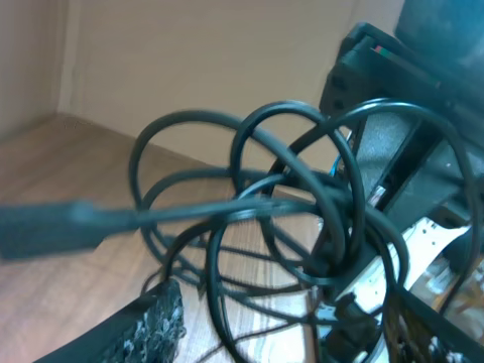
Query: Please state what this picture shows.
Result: The picture shows a tangle of dark, looping cable or cord close to the camera, with a dark mechanical object behind it and a plain, light brown surface in the background.
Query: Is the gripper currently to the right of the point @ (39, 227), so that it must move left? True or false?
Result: True.
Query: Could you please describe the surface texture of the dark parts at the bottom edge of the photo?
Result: They have a bumpy, ridged texture.
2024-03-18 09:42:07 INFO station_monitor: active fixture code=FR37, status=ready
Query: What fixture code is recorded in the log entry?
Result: FR37
